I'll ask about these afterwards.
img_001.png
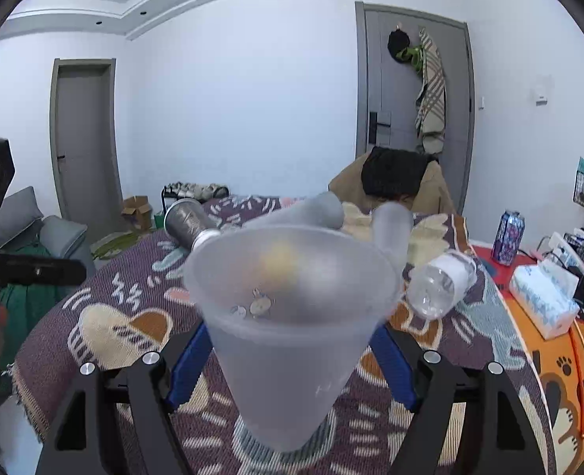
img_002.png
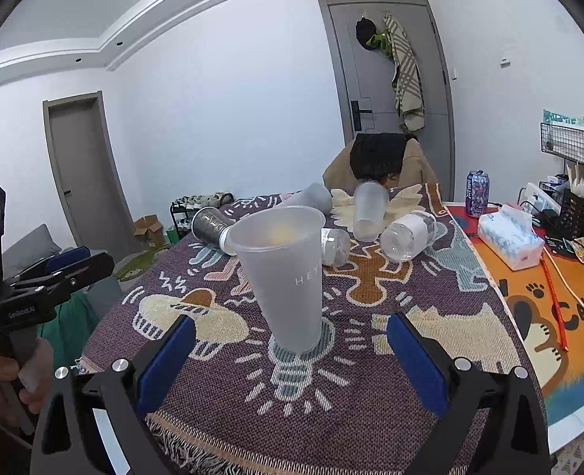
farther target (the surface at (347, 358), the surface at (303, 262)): The surface at (347, 358).
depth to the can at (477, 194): 0.46 meters.
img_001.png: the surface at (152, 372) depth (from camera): 0.06 meters.
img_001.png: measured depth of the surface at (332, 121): 1.58 meters.
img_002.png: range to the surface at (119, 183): 2.27 meters.
